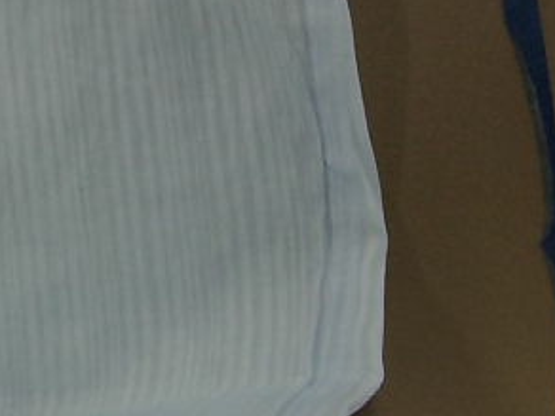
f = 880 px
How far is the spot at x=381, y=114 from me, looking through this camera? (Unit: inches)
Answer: Seen from the camera, the spot at x=381, y=114 lies at a depth of 10.6 inches.
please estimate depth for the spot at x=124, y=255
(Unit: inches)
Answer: The camera sees the spot at x=124, y=255 at a depth of 11.0 inches.
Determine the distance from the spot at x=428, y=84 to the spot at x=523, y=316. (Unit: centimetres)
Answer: The vector from the spot at x=428, y=84 to the spot at x=523, y=316 has a length of 7.2 centimetres.
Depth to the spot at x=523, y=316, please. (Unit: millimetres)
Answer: The distance from the camera to the spot at x=523, y=316 is 270 millimetres.
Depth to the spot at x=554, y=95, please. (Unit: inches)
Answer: The estimated depth of the spot at x=554, y=95 from the camera is 10.4 inches.
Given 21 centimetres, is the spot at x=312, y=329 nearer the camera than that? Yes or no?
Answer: No.
